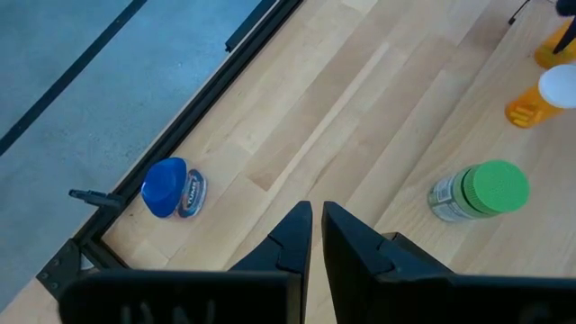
For the spot at pixel (557, 244) versus the spot at pixel (146, 47), closer to the camera is the spot at pixel (557, 244).
The z-distance from the camera to the blue-capped bottle at pixel (173, 187) is 31.8 cm.
Looking through the camera, the spot at pixel (415, 159) is about 39.0 cm away.
